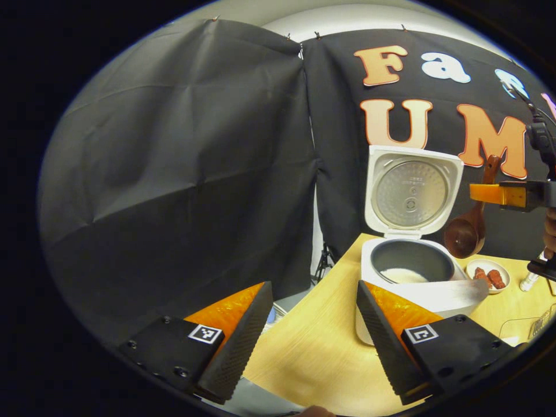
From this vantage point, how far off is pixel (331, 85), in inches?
That's 31.0 in.
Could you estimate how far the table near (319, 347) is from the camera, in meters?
Roughly 0.261 m.
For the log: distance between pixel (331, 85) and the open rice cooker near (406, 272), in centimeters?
Close to 106.8 cm.
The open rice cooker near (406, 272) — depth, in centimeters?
39.1 cm, roughly.
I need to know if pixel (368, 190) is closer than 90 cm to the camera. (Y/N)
Y
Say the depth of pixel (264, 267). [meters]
Somewhere near 0.828 m.
